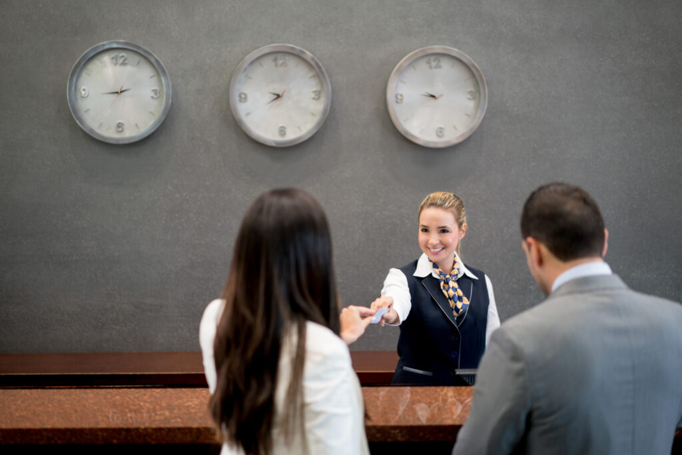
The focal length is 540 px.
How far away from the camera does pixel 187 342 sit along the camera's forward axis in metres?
3.15

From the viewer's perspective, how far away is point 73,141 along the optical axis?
310cm

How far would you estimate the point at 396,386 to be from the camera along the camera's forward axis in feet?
4.83

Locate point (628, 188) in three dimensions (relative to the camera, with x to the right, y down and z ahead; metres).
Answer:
(1.68, -0.23, 3.17)

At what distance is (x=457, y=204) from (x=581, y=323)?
1.24m

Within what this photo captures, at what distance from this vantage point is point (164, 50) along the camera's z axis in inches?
120

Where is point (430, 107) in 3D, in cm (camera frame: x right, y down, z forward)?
(51, -68, 308)

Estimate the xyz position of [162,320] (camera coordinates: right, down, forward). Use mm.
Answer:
(-1032, 540, 3139)

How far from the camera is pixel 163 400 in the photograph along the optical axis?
134cm

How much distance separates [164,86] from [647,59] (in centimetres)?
276

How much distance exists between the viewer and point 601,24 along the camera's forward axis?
311cm

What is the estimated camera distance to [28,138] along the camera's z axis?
3.10 metres

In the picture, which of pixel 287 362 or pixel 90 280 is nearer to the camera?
pixel 287 362

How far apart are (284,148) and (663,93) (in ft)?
7.30

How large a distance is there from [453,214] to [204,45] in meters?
1.82

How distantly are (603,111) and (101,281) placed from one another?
306 cm

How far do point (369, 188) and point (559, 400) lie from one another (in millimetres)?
2278

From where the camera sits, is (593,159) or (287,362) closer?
(287,362)

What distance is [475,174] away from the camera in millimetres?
3127

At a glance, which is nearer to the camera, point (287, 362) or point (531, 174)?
point (287, 362)

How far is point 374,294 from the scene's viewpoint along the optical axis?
3158mm
